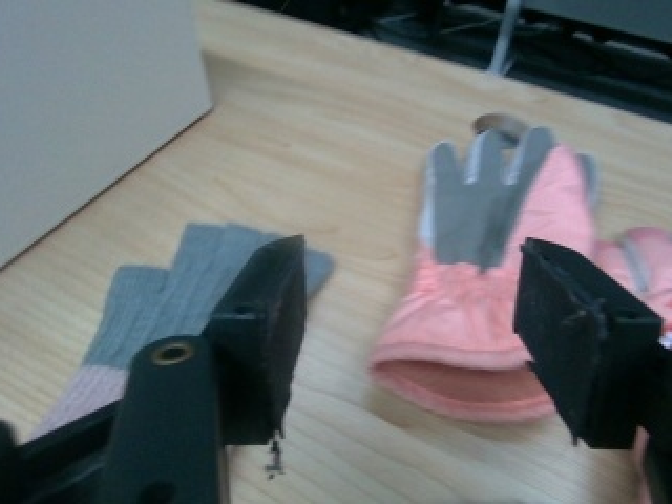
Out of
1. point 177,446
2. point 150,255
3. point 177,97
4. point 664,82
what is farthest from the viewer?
point 664,82

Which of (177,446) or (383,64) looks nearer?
(177,446)

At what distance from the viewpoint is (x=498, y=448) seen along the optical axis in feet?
0.68

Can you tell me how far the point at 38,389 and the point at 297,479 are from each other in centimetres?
13.3

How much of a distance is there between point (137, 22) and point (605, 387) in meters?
0.32

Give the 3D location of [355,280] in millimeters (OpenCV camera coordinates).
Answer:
(12, 17, 269)

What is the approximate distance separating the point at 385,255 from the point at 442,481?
5.17 inches

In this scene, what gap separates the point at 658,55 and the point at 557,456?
6.700ft

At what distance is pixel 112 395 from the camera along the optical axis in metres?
0.23

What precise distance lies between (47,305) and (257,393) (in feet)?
0.78

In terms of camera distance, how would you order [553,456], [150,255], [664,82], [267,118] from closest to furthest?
[553,456]
[150,255]
[267,118]
[664,82]

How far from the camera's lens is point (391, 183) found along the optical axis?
12.81 inches

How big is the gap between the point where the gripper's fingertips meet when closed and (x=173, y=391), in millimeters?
65

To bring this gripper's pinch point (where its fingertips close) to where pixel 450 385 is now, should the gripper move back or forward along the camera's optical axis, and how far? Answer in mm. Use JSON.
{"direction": "forward", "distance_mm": 96}

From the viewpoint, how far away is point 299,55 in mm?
444

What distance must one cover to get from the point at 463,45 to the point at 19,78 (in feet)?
5.79

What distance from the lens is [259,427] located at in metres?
0.07

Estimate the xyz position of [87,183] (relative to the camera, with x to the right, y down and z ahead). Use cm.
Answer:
(-15.8, -4.4, 30.1)

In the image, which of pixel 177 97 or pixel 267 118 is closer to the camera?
pixel 177 97

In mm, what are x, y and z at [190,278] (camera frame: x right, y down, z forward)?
(-81, 15, 261)

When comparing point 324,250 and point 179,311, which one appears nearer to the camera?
point 179,311

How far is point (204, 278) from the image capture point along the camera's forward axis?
260 mm

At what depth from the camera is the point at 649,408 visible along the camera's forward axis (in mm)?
67

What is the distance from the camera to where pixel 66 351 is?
9.51 inches

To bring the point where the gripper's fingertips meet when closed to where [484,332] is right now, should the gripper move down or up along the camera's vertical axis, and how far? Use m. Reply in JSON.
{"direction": "down", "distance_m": 0.028}

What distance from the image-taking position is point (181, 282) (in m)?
0.26

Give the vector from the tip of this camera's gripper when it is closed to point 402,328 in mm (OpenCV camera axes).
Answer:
(14, 29, 97)
